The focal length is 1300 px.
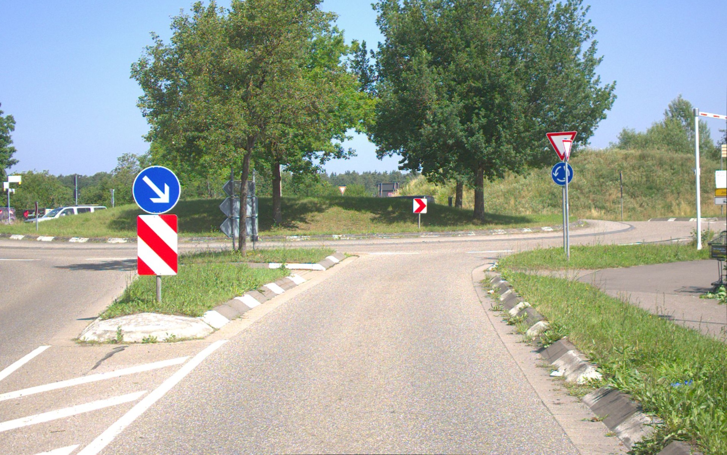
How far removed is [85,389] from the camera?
10.6 meters

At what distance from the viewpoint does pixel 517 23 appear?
4704 cm

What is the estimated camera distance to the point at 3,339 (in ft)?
50.2

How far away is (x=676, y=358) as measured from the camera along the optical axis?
1125 centimetres

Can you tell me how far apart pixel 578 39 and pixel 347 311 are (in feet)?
103

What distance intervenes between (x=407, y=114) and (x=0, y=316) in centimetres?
3073

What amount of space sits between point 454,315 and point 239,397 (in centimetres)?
792

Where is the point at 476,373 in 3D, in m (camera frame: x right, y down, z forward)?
(1.04, 1.35, 11.72)

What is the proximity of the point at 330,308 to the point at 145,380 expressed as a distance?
7770mm

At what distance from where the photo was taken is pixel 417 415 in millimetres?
9290

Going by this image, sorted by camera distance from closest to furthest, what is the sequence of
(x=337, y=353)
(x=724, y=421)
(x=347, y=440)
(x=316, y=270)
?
(x=724, y=421) < (x=347, y=440) < (x=337, y=353) < (x=316, y=270)

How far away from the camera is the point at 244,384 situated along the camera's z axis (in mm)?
10871

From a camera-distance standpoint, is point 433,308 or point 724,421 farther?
point 433,308

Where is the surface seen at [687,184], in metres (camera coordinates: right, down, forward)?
(19.99, -2.37, 79.53)

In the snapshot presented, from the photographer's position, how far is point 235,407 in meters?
9.71

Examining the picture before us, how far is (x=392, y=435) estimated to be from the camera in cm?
852

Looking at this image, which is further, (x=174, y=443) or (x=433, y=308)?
(x=433, y=308)

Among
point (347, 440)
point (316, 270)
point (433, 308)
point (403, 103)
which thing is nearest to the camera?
point (347, 440)

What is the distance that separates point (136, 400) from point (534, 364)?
4146 mm

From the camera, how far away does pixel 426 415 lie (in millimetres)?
9330

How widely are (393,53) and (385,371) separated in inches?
1623

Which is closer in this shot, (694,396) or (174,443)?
(174,443)

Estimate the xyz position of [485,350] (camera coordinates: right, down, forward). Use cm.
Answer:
(129, 131, 1344)
